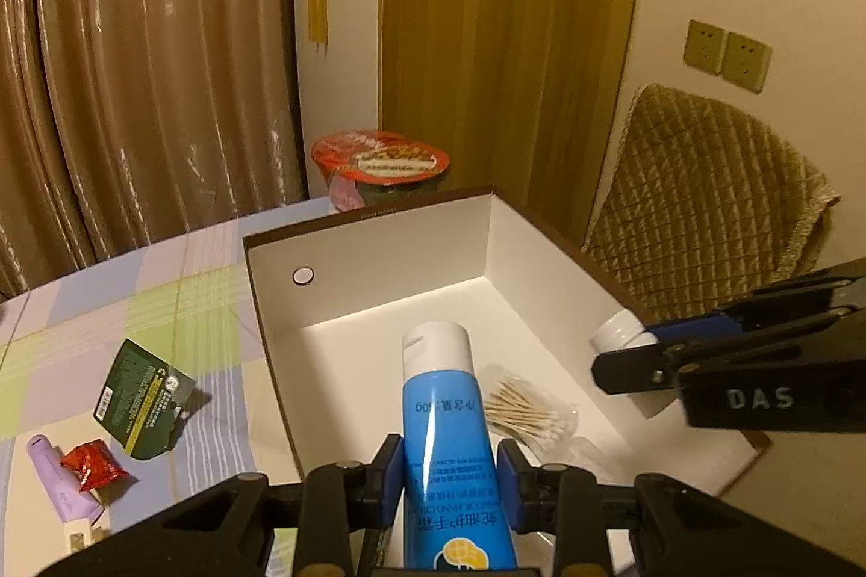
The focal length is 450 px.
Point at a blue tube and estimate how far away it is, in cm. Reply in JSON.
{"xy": [456, 532], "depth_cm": 12.5}
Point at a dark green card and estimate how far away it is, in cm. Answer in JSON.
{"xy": [142, 399], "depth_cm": 33.5}
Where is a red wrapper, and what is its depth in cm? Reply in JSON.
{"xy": [88, 461], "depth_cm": 27.2}
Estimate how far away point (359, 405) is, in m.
0.377
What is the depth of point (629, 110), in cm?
73.3
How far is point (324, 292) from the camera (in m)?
0.423
